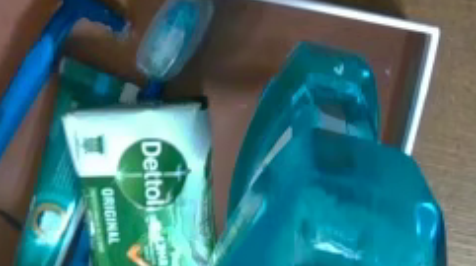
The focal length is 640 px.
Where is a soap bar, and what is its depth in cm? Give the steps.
Location: (137, 144)
Edge pixels: (87, 211), (211, 201)
Apparent size = √((211 - 87)² + (211 - 201)²) = 124 px
True size ≈ 4.9 cm
Depth = focal length × true size / apparent size = 640 × 4.9 / 124 = 25.3 cm
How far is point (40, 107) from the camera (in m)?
0.28
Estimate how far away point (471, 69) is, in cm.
25.7
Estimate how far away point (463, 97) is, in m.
0.26
